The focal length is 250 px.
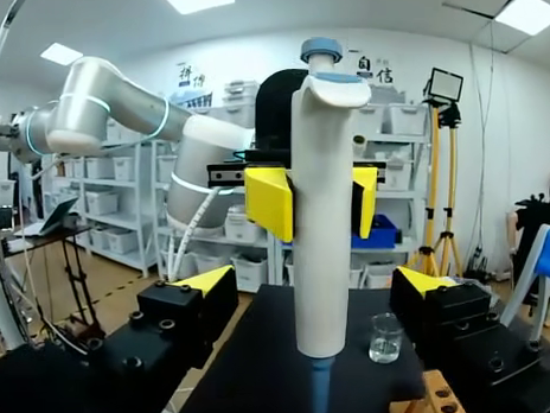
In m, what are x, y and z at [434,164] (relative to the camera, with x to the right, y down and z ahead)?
(1.092, -0.276, 1.456)

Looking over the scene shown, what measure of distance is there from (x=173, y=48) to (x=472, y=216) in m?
3.988

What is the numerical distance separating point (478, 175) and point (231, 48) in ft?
9.807

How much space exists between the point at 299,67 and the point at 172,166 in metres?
1.548

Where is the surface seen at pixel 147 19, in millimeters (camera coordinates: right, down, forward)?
(-1460, -1863, 1833)

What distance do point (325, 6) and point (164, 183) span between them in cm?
219.6

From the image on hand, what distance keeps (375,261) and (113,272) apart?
2744 millimetres

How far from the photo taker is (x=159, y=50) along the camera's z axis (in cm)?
257.7

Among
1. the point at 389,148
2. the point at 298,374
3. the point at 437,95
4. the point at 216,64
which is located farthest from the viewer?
the point at 216,64

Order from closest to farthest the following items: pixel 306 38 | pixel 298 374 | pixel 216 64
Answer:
pixel 298 374 < pixel 306 38 < pixel 216 64

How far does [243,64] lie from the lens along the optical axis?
2337mm

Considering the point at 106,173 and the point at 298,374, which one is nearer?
the point at 298,374

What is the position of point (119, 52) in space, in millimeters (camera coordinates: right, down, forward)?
(-2254, -1956, 2447)

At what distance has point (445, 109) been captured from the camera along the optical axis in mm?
1575

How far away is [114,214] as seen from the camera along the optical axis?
2.649 meters

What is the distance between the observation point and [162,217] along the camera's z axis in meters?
2.504

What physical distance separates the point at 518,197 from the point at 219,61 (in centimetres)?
372.9

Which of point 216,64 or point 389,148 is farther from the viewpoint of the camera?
point 216,64

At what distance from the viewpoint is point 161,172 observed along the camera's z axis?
2.135 meters

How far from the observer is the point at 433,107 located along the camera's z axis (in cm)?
140.4

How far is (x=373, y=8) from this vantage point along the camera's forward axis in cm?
161.4

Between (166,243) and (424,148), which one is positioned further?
(166,243)

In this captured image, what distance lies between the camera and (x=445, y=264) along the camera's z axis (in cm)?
172.8
